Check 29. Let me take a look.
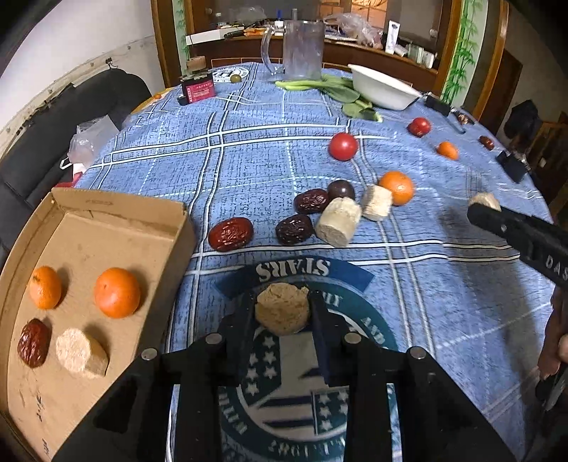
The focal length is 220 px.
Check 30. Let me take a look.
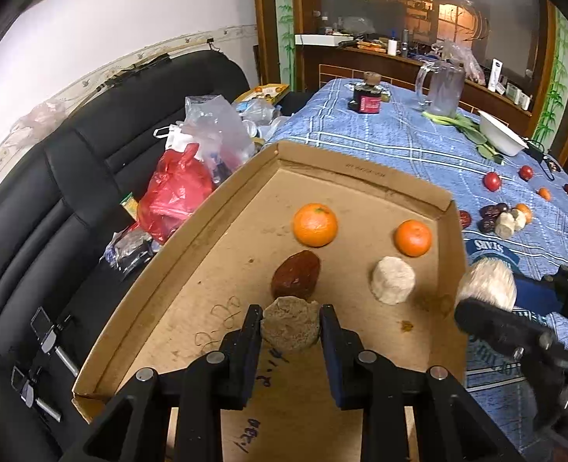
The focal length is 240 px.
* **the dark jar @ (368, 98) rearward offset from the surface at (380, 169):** 0.169 m
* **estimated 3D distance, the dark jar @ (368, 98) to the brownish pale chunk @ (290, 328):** 0.456 m
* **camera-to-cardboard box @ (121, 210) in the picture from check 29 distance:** 0.139 m
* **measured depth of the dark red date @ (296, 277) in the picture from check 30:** 0.150 m
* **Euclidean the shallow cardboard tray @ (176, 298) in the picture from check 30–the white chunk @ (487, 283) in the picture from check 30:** 0.199 m
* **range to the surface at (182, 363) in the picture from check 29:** 0.066 m
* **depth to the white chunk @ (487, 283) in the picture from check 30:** 0.079 m
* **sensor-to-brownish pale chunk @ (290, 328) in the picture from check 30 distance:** 0.100 m
